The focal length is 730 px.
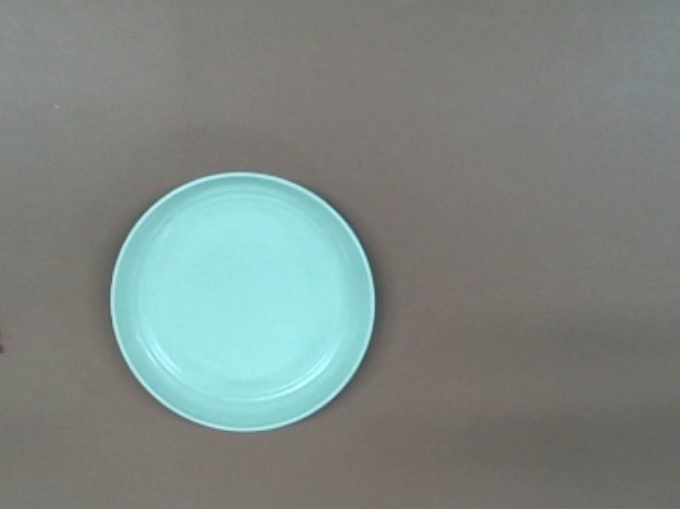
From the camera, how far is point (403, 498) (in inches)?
23.17

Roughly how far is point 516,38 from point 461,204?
12.4 centimetres

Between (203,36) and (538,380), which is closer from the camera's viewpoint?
(203,36)

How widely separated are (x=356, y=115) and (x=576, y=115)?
6.34 inches

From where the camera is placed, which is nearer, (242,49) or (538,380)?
(242,49)

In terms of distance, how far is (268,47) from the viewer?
540 millimetres

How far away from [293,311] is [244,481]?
0.495ft

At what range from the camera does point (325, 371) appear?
0.561 meters

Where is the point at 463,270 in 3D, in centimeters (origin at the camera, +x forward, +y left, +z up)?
(56.7, -9.4, -1.3)

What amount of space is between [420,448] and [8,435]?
1.114ft

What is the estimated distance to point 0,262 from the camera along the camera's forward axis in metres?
0.552

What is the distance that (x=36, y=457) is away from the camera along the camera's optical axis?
573 mm

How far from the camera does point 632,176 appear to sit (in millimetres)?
564

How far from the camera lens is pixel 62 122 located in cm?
54.1

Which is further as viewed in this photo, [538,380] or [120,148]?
[538,380]

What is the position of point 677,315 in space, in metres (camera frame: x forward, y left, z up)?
(0.578, -0.262, -0.048)

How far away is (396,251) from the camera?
0.563m

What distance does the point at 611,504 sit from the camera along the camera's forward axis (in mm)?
596

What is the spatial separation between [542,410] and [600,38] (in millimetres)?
284

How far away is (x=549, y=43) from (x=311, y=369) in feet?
0.976

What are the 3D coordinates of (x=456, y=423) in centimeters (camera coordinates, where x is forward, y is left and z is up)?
(58.2, -9.3, -13.7)
